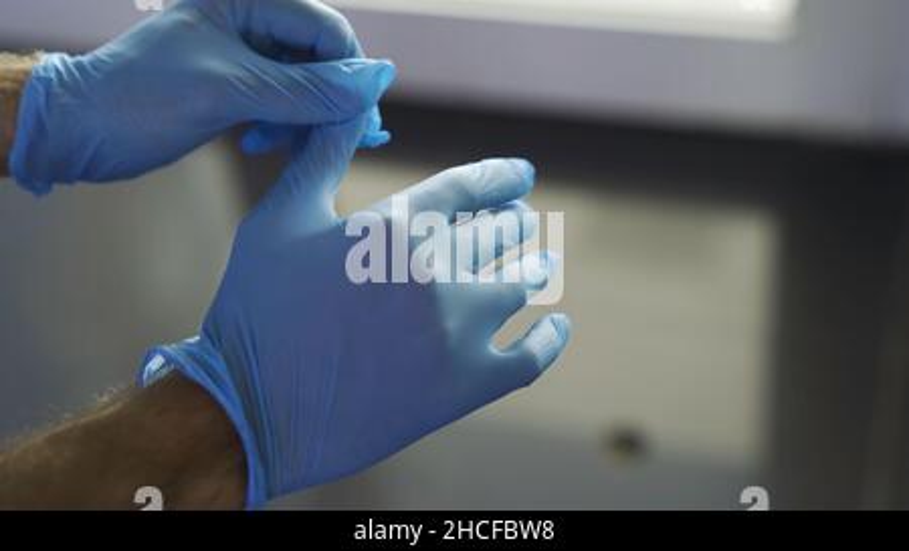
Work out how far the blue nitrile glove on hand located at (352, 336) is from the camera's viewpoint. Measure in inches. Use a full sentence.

The estimated depth of the blue nitrile glove on hand located at (352, 336) from the camera is 35.0 inches.

